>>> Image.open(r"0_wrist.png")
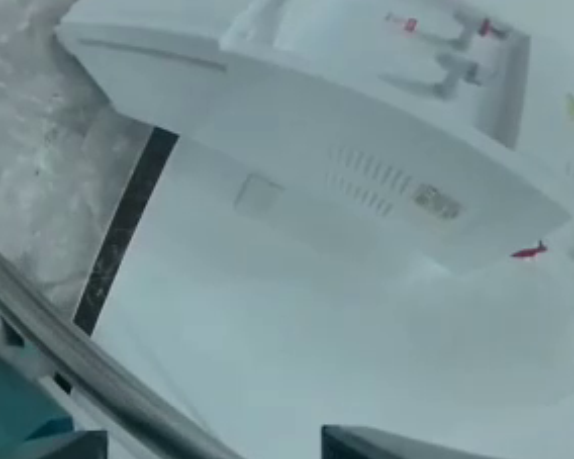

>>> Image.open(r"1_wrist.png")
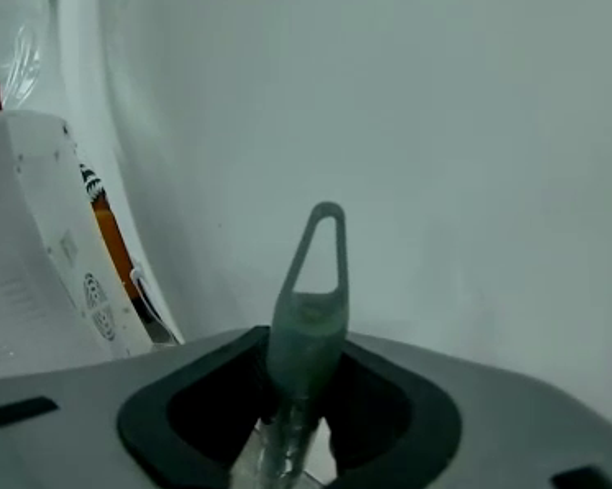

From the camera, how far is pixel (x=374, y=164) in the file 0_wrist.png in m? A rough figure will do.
0.42 meters.
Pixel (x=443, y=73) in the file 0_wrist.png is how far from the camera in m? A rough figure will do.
0.36 meters.
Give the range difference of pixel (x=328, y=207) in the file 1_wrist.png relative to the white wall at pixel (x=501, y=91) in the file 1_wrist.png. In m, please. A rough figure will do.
0.06 meters.
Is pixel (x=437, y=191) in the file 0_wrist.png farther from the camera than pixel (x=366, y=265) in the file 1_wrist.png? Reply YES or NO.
YES.
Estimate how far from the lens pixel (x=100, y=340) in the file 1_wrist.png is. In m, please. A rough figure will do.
0.29 meters.
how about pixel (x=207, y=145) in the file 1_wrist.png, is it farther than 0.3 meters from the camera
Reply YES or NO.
NO.
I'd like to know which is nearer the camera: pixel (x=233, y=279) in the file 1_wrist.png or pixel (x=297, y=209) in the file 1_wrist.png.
Pixel (x=297, y=209) in the file 1_wrist.png.
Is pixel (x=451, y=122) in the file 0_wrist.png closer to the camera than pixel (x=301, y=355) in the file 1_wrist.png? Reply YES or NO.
NO.
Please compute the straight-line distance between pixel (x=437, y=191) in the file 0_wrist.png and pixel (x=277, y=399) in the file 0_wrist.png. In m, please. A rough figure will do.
0.61 meters.
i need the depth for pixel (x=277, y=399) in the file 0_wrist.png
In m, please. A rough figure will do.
0.71 meters.
